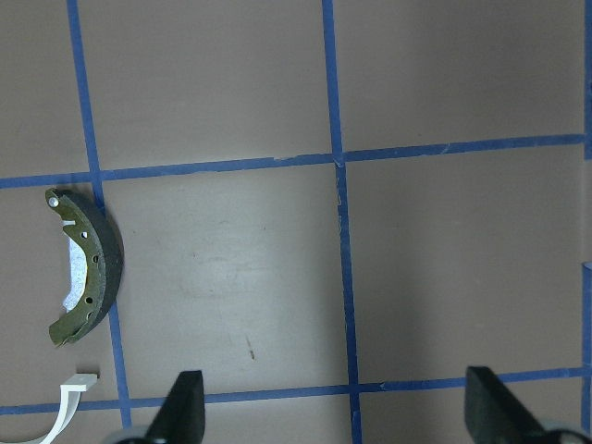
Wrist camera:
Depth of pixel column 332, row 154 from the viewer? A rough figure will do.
42 cm
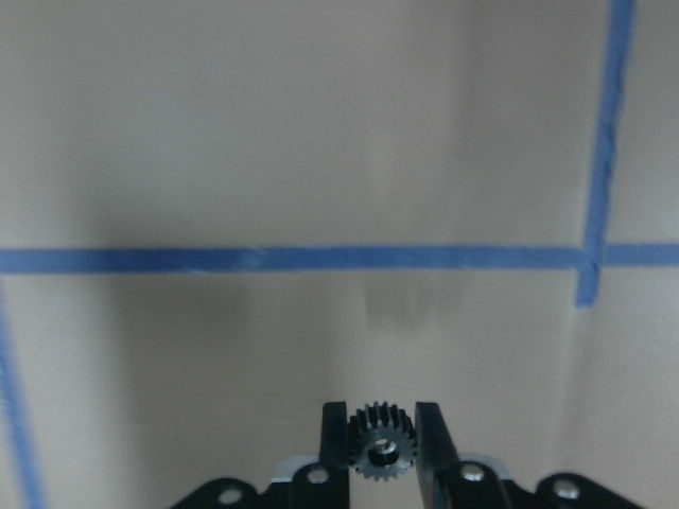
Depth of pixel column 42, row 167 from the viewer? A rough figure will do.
18 cm
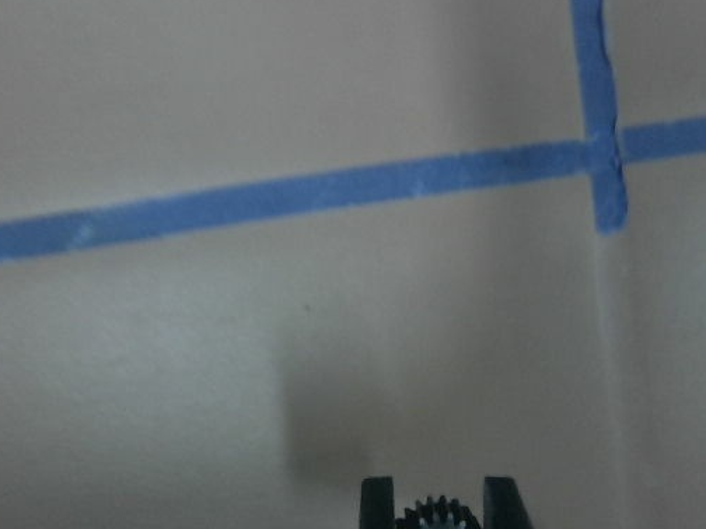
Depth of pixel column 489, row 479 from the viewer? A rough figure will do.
15 cm
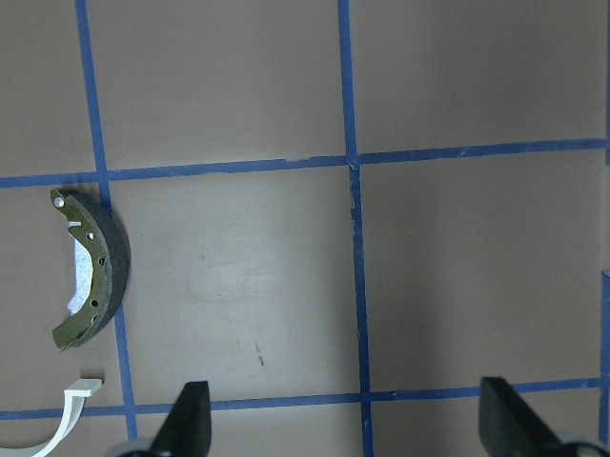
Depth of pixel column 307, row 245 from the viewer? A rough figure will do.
43 cm
